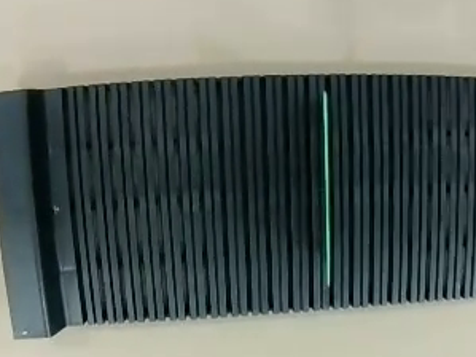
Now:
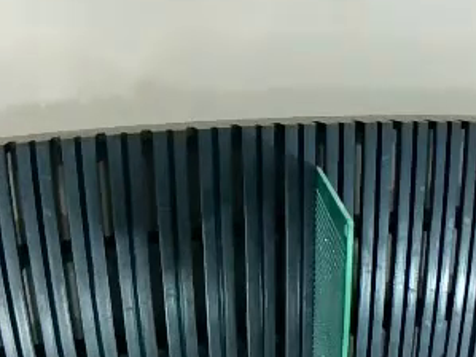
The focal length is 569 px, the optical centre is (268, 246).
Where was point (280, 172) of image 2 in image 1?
[306, 101]
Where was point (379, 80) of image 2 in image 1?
[363, 60]
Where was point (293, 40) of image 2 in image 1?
[315, 38]
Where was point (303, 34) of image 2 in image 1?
[320, 35]
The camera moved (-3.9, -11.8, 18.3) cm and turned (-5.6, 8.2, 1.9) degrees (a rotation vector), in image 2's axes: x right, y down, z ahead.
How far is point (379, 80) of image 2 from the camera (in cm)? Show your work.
In image 1: (363, 60)
Lens distortion: too large to triangulate
Depth by eye ≈ 23.2 cm
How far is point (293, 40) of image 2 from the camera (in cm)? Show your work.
In image 1: (315, 38)
Lens distortion: too large to triangulate
Depth by eye ≈ 21.8 cm
